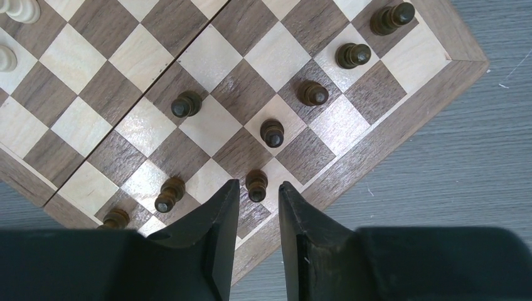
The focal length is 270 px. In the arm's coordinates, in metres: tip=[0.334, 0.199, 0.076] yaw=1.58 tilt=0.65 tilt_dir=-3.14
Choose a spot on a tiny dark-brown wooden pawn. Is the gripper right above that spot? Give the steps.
Tiny dark-brown wooden pawn: pixel (172, 188)
Where the gripper would land: (257, 170)
Offset right in the image ≈ -0.056 m
Offset up in the image ≈ -0.010 m
Image right, in the arm's axes = (cos(yaw), sin(yaw)) = (cos(1.58), sin(1.58)) = (-0.009, 1.000)
Image up, in the arm's axes = (-sin(yaw), cos(yaw)) = (-1.000, -0.009)
Move = offset right * image right + offset up * image up = -0.056 * (-0.009, 1.000) + (-0.010) * (-1.000, -0.009) = (0.011, -0.056) m
Goal = tip + move = (0.334, 0.199) + (0.011, -0.056) = (0.345, 0.143) m
Length of the move = sqrt(0.011^2 + (-0.056)^2) = 0.057 m
Lined up (within 0.02 m)? 0.057 >= 0.02, so no
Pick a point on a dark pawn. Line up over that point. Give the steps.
Dark pawn: pixel (392, 17)
Where the gripper would land: (257, 170)
Offset right in the image ≈ 0.072 m
Offset up in the image ≈ 0.090 m
Image right, in the arm's axes = (cos(yaw), sin(yaw)) = (cos(1.58), sin(1.58)) = (-0.009, 1.000)
Image up, in the arm's axes = (-sin(yaw), cos(yaw)) = (-1.000, -0.009)
Move = offset right * image right + offset up * image up = 0.072 * (-0.009, 1.000) + 0.090 * (-1.000, -0.009) = (-0.091, 0.071) m
Goal = tip + move = (0.334, 0.199) + (-0.091, 0.071) = (0.243, 0.270) m
Length of the move = sqrt((-0.091)^2 + 0.071^2) = 0.115 m
Lined up already (within 0.02 m)? 0.115 >= 0.02, so no
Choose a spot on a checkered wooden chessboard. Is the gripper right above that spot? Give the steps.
Checkered wooden chessboard: pixel (96, 141)
Where the gripper would land: (257, 170)
Offset right in the image ≈ -0.107 m
Offset up in the image ≈ 0.019 m
Image right, in the arm's axes = (cos(yaw), sin(yaw)) = (cos(1.58), sin(1.58)) = (-0.009, 1.000)
Image up, in the arm's axes = (-sin(yaw), cos(yaw)) = (-1.000, -0.009)
Move = offset right * image right + offset up * image up = -0.107 * (-0.009, 1.000) + 0.019 * (-1.000, -0.009) = (-0.018, -0.107) m
Goal = tip + move = (0.334, 0.199) + (-0.018, -0.107) = (0.316, 0.092) m
Length of the move = sqrt((-0.018)^2 + (-0.107)^2) = 0.109 m
Lined up (within 0.02 m)? 0.109 >= 0.02, so no
